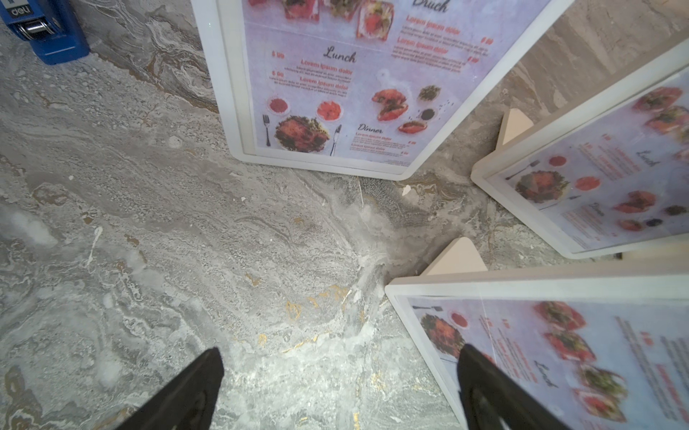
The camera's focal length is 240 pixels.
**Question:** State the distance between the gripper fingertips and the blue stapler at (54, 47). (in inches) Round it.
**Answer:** 11 inches

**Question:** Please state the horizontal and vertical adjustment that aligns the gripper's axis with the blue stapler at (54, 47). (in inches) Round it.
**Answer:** left 8 inches; up 5 inches

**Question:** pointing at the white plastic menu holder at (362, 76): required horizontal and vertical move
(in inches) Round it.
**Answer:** right 1 inch and up 4 inches

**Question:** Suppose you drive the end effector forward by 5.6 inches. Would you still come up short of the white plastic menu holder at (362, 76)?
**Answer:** no

